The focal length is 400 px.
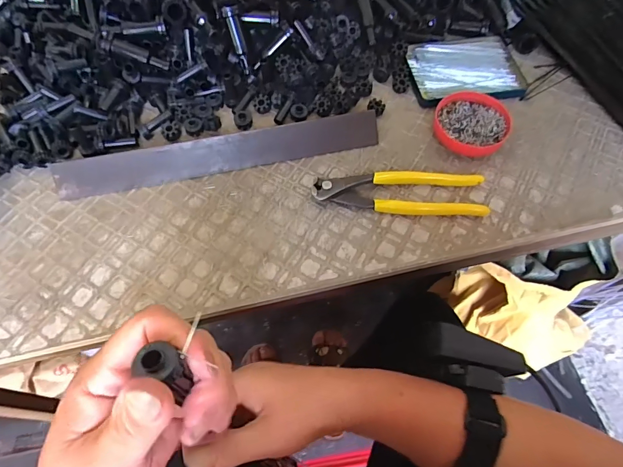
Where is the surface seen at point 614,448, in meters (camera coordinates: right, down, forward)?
(0.202, 0.144, 0.261)

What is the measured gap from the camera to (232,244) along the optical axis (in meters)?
0.369

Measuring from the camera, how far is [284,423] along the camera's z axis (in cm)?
26.2

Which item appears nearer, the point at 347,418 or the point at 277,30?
the point at 347,418

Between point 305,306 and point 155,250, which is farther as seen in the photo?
point 305,306

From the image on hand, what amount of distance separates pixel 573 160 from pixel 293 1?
1.155ft

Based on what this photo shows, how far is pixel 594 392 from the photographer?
1002 millimetres

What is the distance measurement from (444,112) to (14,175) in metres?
0.448

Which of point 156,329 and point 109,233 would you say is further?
point 109,233

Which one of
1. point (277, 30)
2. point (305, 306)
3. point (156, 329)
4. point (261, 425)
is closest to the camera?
point (156, 329)

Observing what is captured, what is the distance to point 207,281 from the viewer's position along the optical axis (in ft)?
1.157

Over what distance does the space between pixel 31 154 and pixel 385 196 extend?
351mm

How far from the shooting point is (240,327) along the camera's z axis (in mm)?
1120

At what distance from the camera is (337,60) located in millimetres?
481

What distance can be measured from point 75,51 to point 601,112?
0.602 m

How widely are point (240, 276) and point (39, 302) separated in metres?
0.169

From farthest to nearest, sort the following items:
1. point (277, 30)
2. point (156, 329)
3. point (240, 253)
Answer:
point (277, 30)
point (240, 253)
point (156, 329)

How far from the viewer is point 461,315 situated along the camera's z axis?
2.915ft

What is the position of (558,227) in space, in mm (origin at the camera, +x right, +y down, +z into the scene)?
(237, -6, 377)

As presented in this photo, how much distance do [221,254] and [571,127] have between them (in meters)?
0.407

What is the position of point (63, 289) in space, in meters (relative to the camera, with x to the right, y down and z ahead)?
(-0.212, 0.048, 0.352)

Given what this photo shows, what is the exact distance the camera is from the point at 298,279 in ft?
1.153

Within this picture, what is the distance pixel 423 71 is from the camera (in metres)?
0.485
